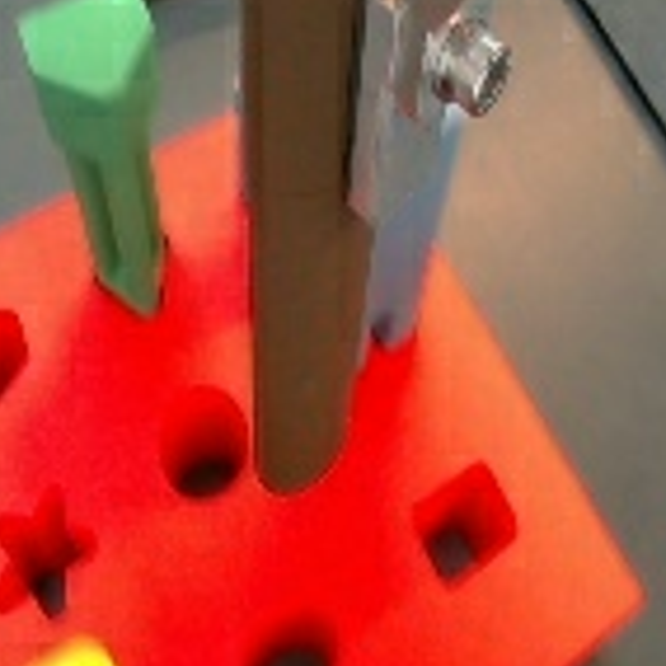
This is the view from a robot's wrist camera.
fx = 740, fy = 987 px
Query: Compute the depth of the spot at pixel (133, 663) in camera coordinates.
[a] 13.4 centimetres
[b] 25.2 centimetres
Result: [b] 25.2 centimetres
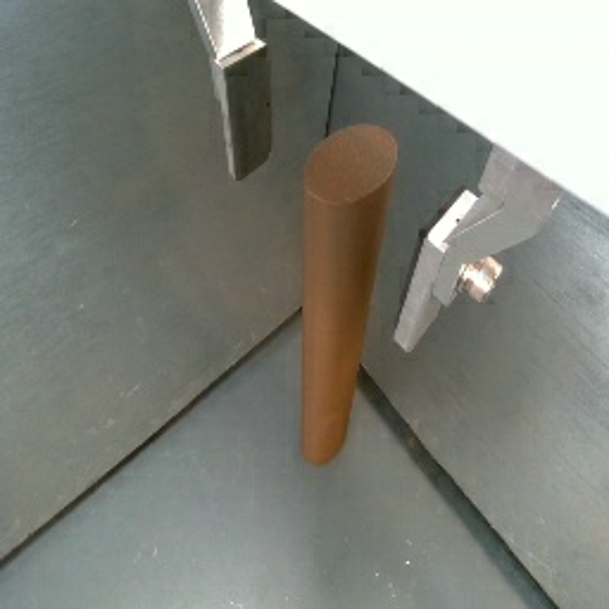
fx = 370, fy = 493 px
Query: Compute the depth of the peg at (338, 298) in camera coordinates.
[a] 12.6 centimetres
[b] 8.0 centimetres
Result: [a] 12.6 centimetres
